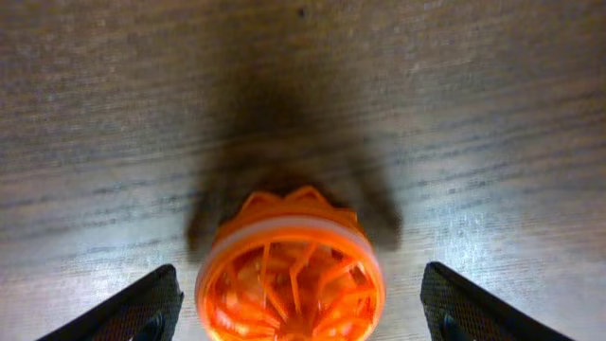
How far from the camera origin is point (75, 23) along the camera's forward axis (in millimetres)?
75

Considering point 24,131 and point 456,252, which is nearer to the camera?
point 24,131

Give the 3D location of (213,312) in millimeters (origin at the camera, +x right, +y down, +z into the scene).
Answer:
(-24, 37, 81)

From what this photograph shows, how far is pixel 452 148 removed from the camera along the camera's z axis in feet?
0.301

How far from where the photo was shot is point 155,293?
3.17 inches

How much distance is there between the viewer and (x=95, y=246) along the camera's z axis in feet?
0.330

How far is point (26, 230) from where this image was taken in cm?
9.7

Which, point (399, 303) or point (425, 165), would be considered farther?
point (399, 303)

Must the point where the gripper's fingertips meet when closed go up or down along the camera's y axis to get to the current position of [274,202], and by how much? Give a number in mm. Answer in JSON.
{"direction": "up", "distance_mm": 25}

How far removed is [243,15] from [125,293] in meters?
0.073

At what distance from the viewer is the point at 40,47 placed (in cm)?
7.7

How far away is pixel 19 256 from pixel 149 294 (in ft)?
0.198

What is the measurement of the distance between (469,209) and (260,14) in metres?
0.086

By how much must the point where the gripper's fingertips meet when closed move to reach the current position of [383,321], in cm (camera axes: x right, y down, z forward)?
(3.2, 2.5, 2.3)

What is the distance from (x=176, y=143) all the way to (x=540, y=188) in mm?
114

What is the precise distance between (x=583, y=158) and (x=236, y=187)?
0.108 m

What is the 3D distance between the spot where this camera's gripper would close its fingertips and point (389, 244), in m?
0.033

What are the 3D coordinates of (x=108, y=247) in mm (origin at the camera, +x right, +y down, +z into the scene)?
(-65, 25, 101)

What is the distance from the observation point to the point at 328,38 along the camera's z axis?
0.079m

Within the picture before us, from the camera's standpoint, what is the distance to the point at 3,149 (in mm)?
87

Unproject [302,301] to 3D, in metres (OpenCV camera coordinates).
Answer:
(0.000, 0.032, 0.074)

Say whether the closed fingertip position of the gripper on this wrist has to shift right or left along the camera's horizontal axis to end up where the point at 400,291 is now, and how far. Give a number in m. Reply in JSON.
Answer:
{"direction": "right", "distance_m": 0.036}

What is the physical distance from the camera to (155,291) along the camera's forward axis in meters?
0.080

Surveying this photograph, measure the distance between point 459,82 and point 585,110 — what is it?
0.040 meters
